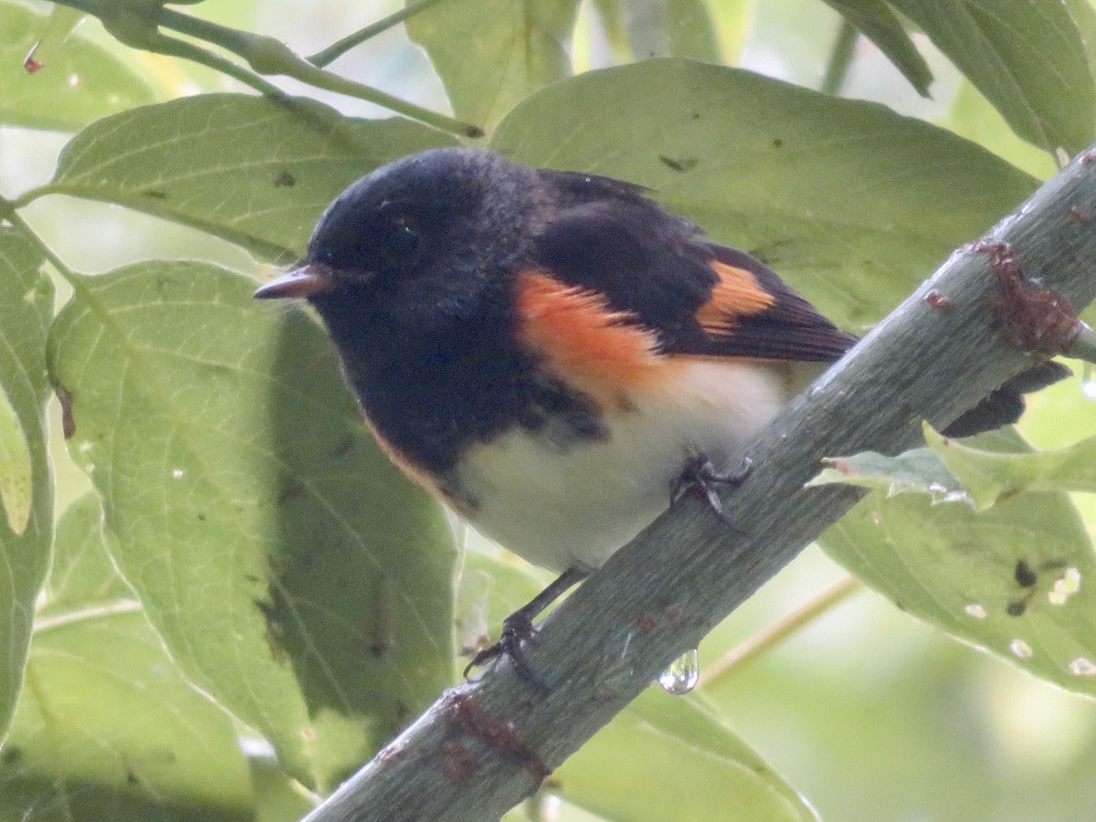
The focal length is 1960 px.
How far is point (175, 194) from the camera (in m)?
0.24
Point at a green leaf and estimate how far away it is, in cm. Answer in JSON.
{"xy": [777, 174], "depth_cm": 24.8}
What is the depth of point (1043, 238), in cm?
20.7
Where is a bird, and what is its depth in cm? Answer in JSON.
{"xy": [561, 351], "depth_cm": 25.3}
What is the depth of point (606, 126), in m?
0.25
